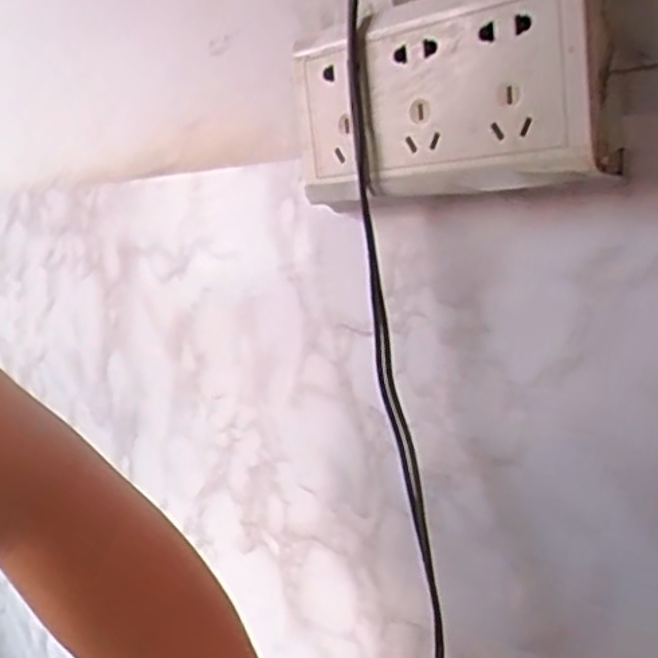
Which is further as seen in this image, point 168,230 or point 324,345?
point 168,230

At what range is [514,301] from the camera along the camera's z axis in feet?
1.211

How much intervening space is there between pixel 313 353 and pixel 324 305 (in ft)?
0.107

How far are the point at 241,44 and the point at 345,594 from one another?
356mm

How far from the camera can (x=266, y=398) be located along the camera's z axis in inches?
20.17

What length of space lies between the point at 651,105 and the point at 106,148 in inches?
17.08

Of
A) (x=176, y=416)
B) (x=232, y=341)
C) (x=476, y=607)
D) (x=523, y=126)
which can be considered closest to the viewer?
(x=523, y=126)

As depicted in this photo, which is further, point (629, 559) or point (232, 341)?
point (232, 341)

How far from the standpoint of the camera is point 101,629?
0.379 m

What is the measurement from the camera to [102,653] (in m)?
0.388

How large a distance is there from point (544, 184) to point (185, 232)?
0.300 m

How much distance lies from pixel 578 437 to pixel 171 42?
384 mm

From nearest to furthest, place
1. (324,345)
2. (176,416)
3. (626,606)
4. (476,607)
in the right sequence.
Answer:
(626,606)
(476,607)
(324,345)
(176,416)

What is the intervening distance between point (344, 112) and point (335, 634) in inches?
13.56

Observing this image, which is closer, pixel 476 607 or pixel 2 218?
pixel 476 607

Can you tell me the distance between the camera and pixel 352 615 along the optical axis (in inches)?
19.77

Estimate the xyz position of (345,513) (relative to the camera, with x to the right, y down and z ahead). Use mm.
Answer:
(11, 118, 485)

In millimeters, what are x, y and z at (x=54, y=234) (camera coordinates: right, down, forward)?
(-254, -87, 689)

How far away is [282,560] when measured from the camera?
0.544m

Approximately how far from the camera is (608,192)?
320 millimetres

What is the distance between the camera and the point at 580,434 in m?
0.358

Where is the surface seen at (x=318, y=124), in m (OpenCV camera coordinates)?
(-0.006, -0.111, 0.407)

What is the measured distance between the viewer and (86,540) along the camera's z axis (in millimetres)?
367
